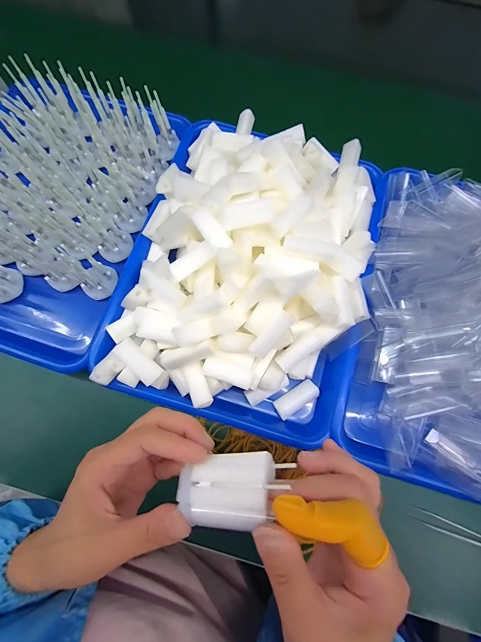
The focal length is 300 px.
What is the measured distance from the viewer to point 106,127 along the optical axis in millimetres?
353

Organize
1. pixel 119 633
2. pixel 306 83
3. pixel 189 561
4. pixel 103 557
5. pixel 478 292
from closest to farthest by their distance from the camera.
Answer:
pixel 103 557 < pixel 119 633 < pixel 478 292 < pixel 189 561 < pixel 306 83

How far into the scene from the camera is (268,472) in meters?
0.181

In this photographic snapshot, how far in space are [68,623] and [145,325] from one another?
21.7cm

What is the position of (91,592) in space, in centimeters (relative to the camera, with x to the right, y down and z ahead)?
(-11.5, 20.9, 23.2)

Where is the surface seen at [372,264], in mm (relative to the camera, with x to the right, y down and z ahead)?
(138, -59, 314)

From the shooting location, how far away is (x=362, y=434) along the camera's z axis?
11.84 inches

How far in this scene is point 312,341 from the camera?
0.285 meters

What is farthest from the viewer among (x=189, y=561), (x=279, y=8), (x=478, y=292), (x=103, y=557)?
(x=279, y=8)

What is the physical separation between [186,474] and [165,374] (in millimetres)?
116

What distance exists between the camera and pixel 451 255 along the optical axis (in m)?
0.302

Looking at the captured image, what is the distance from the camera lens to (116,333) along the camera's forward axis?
0.947 ft

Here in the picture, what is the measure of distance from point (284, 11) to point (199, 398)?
1567mm

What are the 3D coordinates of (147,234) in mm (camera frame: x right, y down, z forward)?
(-98, -91, 318)

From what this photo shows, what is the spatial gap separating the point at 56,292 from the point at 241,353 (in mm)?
227

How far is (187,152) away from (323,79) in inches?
61.80

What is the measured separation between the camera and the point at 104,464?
19.5 cm

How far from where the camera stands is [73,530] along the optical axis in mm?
189

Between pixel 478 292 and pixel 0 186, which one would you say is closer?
pixel 478 292

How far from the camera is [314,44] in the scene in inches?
52.01

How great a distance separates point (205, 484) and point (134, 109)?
1.303 ft

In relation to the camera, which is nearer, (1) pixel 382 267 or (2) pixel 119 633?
(2) pixel 119 633

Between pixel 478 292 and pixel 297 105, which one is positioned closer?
pixel 478 292
